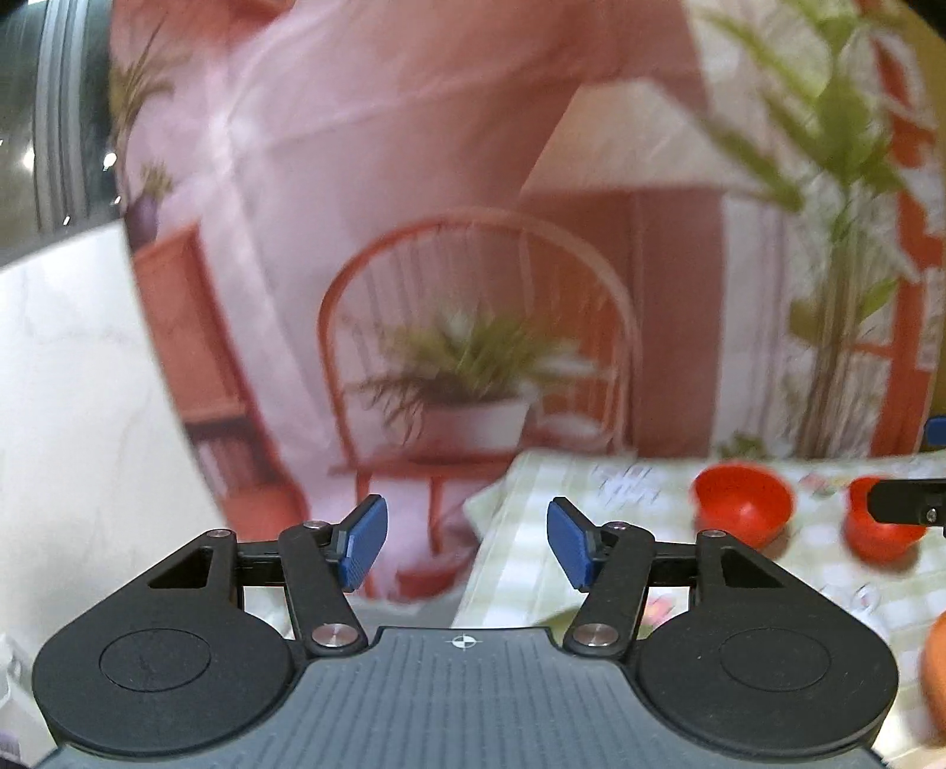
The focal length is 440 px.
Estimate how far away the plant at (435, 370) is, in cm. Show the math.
Real span ≈ 27.0 cm
Edge pixels: (363, 391), (553, 337)
Span in pixels = √((553 − 363)² + (391 − 337)²) = 198 px
Depth = focal length × real span ÷ span in pixels = 440 × 27.0 ÷ 198 = 60.0 cm
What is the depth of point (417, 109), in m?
0.408
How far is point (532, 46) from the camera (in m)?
0.349
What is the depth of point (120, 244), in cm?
62.0
